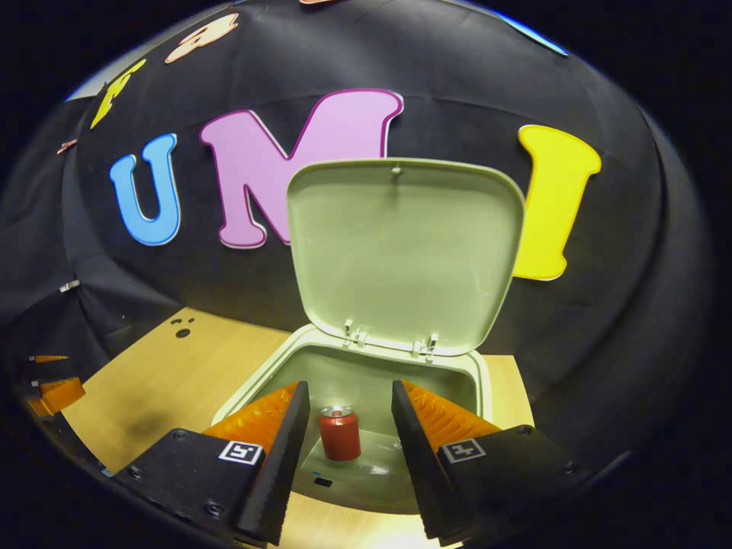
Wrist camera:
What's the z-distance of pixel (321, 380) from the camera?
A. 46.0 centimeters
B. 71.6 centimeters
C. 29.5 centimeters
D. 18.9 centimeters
C
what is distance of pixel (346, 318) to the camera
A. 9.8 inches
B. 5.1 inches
A
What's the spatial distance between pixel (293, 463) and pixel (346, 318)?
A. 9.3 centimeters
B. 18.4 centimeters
B
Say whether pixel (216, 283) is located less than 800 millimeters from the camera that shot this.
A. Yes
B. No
A
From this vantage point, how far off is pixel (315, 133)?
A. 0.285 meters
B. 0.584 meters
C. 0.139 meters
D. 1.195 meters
A
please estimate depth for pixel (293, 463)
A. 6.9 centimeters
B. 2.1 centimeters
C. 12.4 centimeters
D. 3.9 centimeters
A
